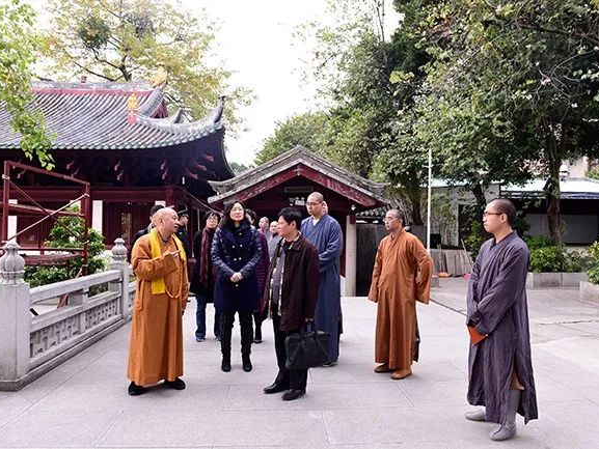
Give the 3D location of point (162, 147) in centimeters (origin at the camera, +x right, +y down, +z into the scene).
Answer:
(-344, -193, 1303)

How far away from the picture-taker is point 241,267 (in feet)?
17.6

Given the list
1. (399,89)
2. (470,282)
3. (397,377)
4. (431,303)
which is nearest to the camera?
(470,282)

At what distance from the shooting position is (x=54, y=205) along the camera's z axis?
46.5 feet

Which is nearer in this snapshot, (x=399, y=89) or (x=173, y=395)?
(x=173, y=395)

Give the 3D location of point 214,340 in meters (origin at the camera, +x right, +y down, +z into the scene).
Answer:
(-1.19, 1.62, 7.21)

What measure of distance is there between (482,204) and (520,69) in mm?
7437

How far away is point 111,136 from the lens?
13.9 m

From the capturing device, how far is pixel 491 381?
12.3 feet

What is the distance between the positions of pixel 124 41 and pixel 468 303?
24867 mm

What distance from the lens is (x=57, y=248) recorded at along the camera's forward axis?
28.7 ft

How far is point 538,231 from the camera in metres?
22.9

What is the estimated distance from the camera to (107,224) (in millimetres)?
14134

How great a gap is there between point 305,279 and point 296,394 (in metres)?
1.05

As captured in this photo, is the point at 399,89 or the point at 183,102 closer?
the point at 399,89

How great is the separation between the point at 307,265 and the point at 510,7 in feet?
27.1

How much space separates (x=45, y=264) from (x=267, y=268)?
409 cm

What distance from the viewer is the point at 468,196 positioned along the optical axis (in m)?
22.5

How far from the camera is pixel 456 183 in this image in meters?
18.3

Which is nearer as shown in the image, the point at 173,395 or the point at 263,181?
the point at 173,395

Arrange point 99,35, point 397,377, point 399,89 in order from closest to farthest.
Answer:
point 397,377, point 399,89, point 99,35

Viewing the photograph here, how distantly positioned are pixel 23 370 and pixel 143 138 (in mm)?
9378

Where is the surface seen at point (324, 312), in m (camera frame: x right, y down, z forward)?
(0.28, 0.98, 5.71)
